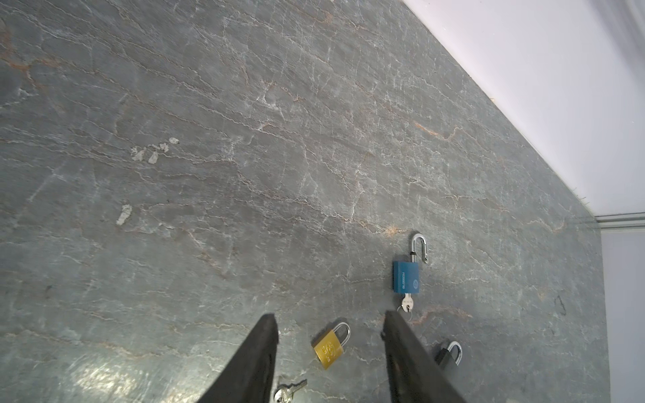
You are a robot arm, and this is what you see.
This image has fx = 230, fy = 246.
> To bring the small black padlock at 446,361 toward the key at 285,389, should the gripper drag it rightward in the image?
no
> If the photo were rotated 180 degrees, would the small black padlock at 446,361 be to the right or left of the gold padlock at 328,347?
left
